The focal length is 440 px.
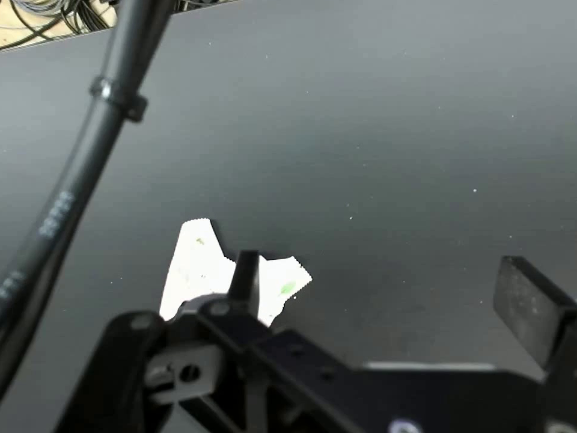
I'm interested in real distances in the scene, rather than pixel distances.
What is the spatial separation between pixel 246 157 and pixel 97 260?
0.185m

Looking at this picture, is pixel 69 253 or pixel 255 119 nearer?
pixel 255 119

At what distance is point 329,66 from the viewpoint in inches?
16.03

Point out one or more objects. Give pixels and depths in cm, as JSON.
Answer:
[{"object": "cloth", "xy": [192, 265], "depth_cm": 44.3}]

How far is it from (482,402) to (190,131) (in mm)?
379

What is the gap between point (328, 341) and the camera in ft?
1.503

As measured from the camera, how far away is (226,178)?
1.407 ft

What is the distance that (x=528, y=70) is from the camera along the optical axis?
40.2cm

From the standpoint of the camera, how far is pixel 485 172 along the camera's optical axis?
421 millimetres

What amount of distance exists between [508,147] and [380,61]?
0.147 metres

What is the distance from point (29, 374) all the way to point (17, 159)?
0.757ft

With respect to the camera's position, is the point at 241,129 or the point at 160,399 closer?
the point at 160,399

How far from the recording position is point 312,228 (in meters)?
0.436

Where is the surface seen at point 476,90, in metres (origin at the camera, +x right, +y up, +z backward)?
(0.175, 0.117, -0.407)

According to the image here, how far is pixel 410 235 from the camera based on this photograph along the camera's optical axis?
0.434 meters

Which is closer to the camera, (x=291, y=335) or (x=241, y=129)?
(x=291, y=335)

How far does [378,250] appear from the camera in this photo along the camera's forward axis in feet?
1.435

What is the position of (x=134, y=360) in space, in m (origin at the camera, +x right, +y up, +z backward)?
(-0.033, -0.031, -0.094)
